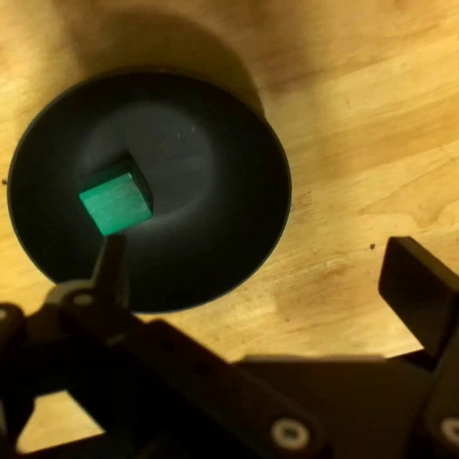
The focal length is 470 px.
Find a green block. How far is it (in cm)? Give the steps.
Pixel: (115, 203)
Edge pixels: (91, 216), (142, 193)
Size in pixels = sqrt((142 - 91)**2 + (216 - 193)**2) = 56 px
True size ~ 4.2 cm
Depth = focal length * true size / size in pixels = 470 * 4.2 / 56 = 35.2 cm
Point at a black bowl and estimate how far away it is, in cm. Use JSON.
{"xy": [200, 142], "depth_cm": 34.1}
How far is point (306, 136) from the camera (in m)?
0.344
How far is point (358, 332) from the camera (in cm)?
45.3
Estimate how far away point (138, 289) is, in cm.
38.2
